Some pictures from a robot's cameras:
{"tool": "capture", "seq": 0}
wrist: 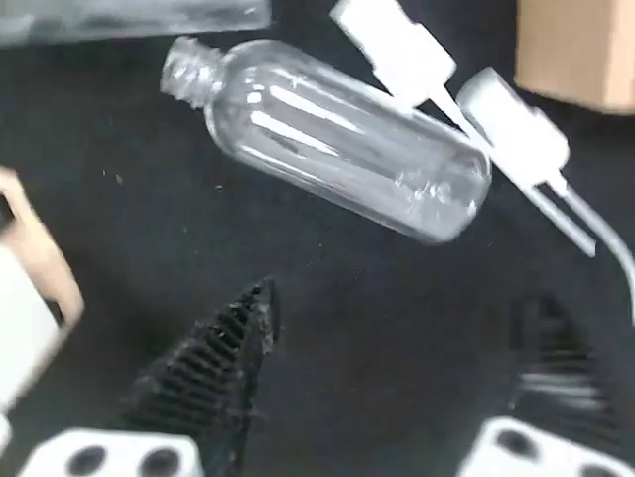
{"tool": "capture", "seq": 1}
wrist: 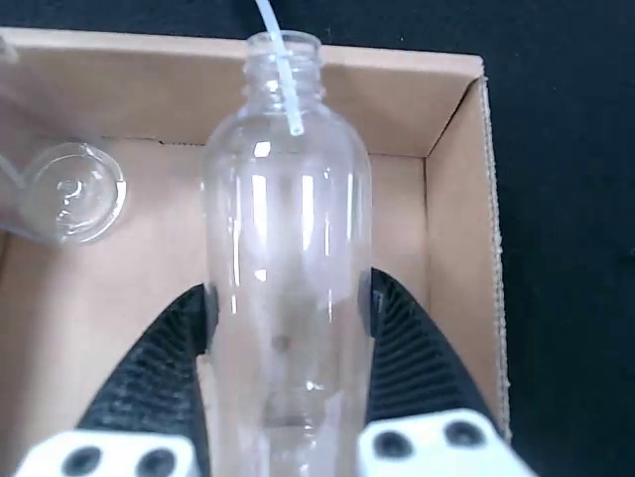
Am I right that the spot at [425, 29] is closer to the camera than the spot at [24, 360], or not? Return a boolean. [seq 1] False
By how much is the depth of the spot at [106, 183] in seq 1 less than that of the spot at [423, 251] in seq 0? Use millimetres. 37 mm.
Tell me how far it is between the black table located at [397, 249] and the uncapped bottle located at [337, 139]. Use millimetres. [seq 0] 65 mm.
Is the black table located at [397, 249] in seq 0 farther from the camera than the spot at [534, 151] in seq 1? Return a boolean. True
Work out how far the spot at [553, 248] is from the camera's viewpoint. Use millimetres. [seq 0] 219 mm.
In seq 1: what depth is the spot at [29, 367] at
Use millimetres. 156 mm.
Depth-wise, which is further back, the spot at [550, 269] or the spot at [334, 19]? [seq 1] The spot at [334, 19].
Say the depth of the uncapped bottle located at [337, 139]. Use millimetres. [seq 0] 171 mm.
